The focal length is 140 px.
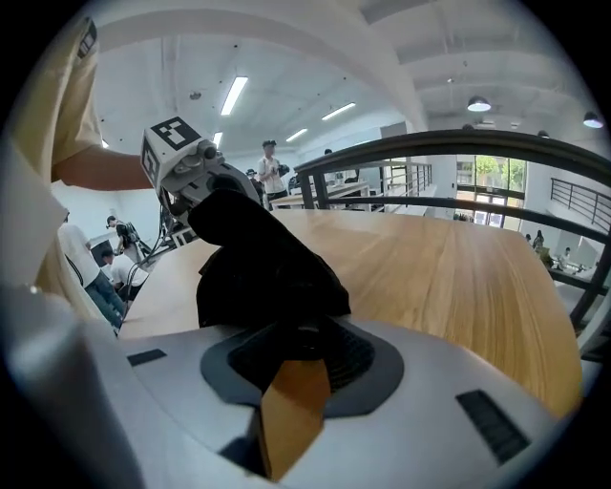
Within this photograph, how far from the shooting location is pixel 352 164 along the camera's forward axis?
1.943 ft

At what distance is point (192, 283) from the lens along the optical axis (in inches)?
11.05

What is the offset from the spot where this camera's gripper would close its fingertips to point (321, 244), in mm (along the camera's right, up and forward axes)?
(46, 42, 237)

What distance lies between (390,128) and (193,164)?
5567mm

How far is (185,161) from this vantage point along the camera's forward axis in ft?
0.452

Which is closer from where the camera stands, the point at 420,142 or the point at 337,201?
the point at 420,142

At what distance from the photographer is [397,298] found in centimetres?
15.5

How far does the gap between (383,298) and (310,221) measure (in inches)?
16.94

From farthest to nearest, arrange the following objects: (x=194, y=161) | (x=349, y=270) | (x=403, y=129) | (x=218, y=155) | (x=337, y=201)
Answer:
1. (x=403, y=129)
2. (x=337, y=201)
3. (x=349, y=270)
4. (x=218, y=155)
5. (x=194, y=161)

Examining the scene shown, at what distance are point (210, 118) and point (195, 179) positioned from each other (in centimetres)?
565.6

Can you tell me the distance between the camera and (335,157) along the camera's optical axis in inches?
24.62

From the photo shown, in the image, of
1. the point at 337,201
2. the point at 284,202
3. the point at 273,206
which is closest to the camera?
the point at 337,201

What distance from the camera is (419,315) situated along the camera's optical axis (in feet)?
0.406

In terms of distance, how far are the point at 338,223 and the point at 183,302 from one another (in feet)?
1.519

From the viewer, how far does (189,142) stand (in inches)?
5.28

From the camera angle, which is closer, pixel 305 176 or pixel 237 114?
pixel 305 176

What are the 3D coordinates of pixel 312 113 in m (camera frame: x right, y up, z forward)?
(0.291, 4.905, 4.498)

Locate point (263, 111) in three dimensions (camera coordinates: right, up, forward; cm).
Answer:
(-144.5, 443.3, 386.8)

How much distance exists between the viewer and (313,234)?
418 mm

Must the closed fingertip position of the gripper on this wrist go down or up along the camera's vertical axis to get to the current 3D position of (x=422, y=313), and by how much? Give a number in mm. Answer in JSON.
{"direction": "down", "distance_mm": 29}

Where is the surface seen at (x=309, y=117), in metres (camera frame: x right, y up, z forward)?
(0.187, 4.899, 4.756)

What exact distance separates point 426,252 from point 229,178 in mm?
352

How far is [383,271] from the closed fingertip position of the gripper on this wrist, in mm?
165

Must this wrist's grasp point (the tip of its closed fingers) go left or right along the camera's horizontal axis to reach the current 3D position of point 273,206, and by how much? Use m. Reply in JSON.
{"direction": "left", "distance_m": 0.452}

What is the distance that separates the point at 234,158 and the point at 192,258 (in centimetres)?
651.0

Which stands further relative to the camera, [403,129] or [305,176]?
[403,129]

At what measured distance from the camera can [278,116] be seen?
440.3 cm
